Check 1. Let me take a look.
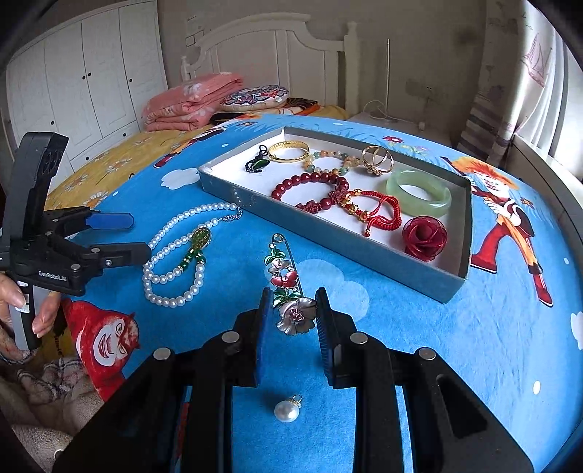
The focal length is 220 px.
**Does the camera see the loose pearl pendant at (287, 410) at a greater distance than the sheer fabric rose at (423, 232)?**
nope

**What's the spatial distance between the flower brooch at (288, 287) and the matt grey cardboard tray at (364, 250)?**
about 6.8 cm

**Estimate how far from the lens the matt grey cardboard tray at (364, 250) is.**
about 15.8 cm

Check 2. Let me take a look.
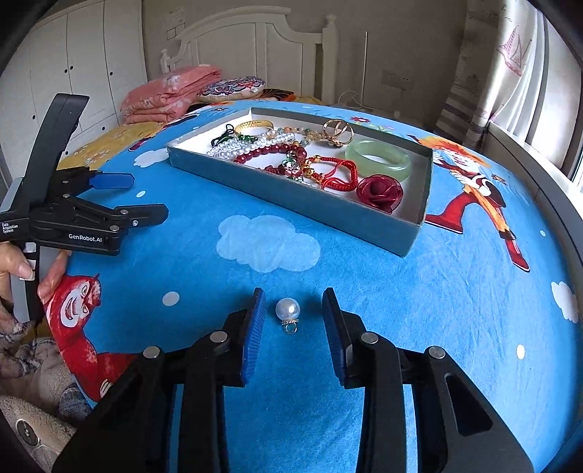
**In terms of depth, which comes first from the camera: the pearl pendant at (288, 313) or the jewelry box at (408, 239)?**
the pearl pendant

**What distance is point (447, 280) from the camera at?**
about 13.6 cm

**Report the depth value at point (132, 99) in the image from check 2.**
about 105.0 cm

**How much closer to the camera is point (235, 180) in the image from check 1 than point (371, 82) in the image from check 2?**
67.2 cm

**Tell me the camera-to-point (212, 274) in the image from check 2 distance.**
about 14.4 cm

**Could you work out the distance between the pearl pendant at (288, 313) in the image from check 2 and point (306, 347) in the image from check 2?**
about 2.2 cm

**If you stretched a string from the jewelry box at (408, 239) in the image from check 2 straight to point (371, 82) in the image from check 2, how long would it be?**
about 122.7 cm

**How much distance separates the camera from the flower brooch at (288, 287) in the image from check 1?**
about 12.3 cm

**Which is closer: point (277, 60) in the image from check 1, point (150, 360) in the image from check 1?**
point (150, 360) in the image from check 1

